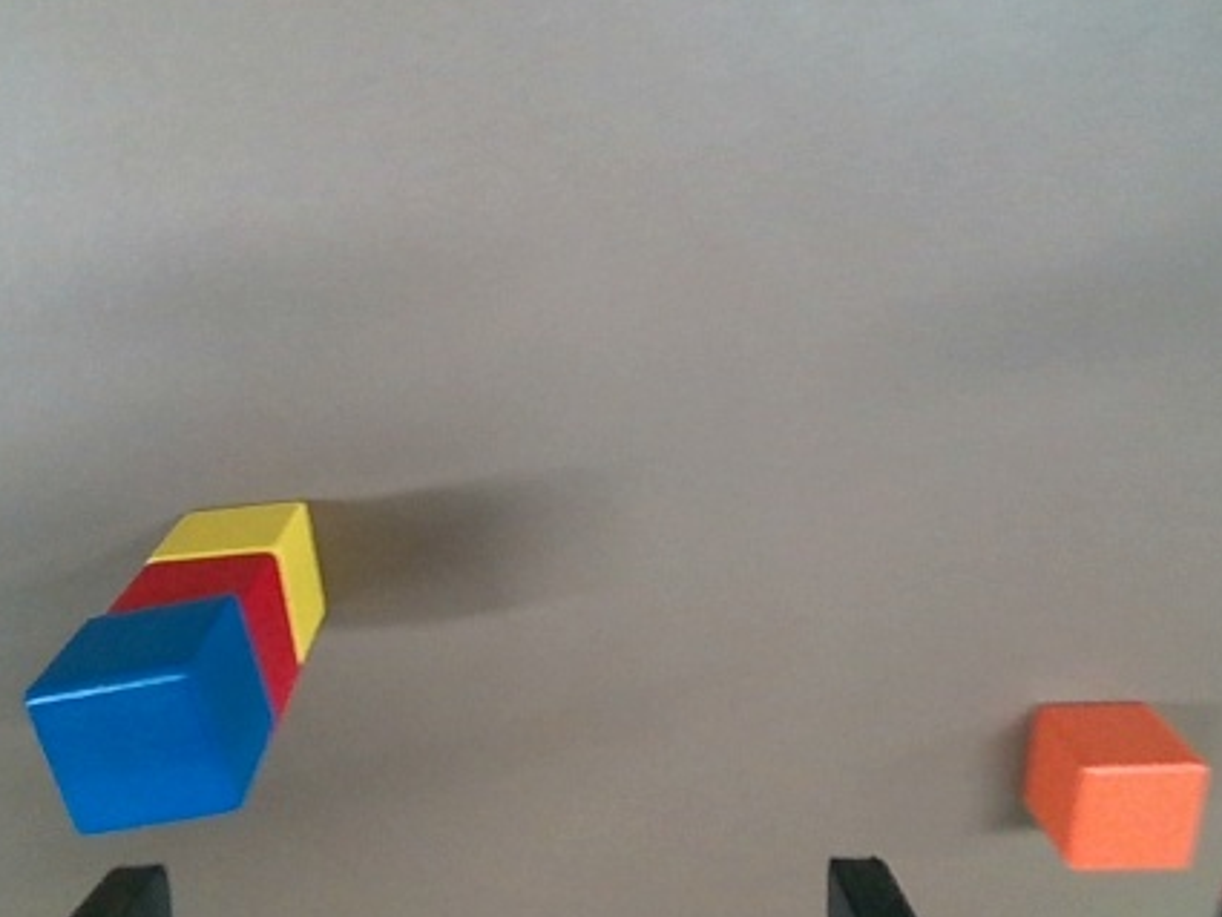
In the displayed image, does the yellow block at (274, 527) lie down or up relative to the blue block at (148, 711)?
Up

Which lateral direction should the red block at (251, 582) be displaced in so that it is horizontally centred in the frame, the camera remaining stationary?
Right

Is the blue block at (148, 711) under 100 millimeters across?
Yes

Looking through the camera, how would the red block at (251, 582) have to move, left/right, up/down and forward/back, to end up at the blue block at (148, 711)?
Left 10 millimeters, down 29 millimeters, back 66 millimeters

